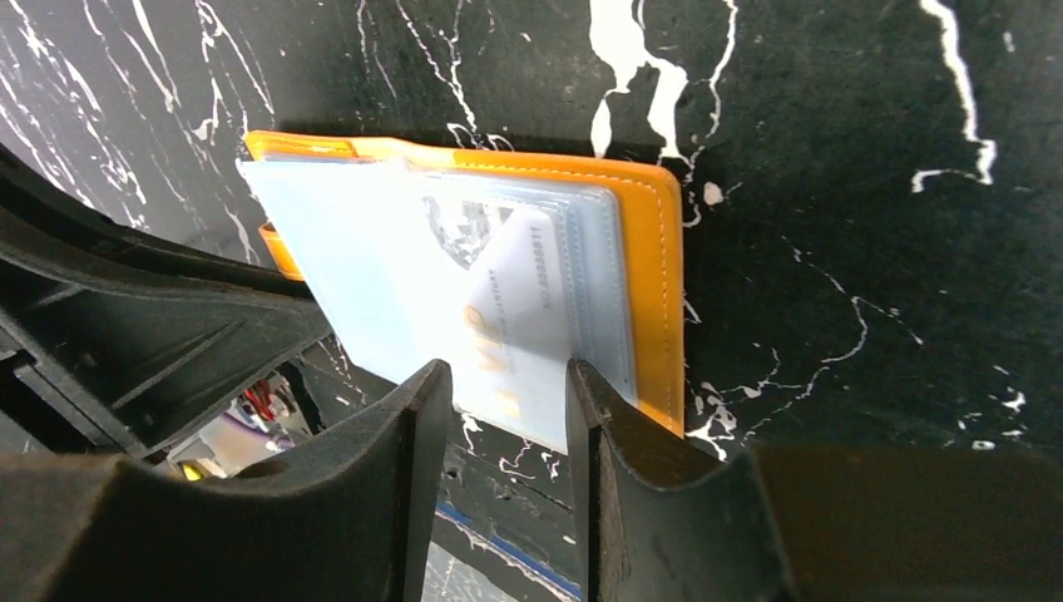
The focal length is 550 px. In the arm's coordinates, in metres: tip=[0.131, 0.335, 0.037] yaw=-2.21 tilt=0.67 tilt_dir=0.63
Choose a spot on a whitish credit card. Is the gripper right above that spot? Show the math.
Whitish credit card: at (520, 314)
Going straight down, the gripper lands at: (531, 345)
Error right in the image ≈ -0.003 m
Error up in the image ≈ 0.010 m
Image right, in the arm's axes = (cos(yaw), sin(yaw)) = (cos(-2.21), sin(-2.21)) = (-0.597, -0.803)
Image up, in the arm's axes = (-sin(yaw), cos(yaw)) = (0.803, -0.597)
Move = error right * image right + error up * image up = -0.003 * (-0.597, -0.803) + 0.010 * (0.803, -0.597) = (0.010, -0.004) m
Goal = tip + move = (0.131, 0.335) + (0.010, -0.004) = (0.141, 0.331) m
Distance to move = sqrt(0.010^2 + (-0.004)^2) = 0.011 m
Lined up (within 0.02 m)? 0.011 < 0.02, so yes
